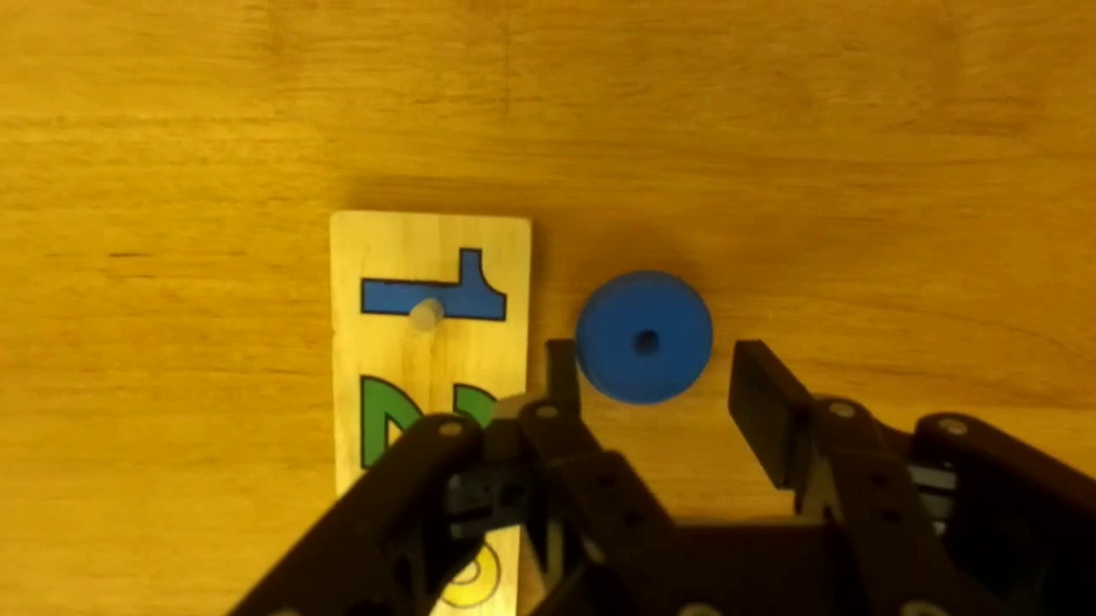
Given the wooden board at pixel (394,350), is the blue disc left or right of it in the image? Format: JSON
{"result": "right"}

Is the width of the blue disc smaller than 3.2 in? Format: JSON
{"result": true}

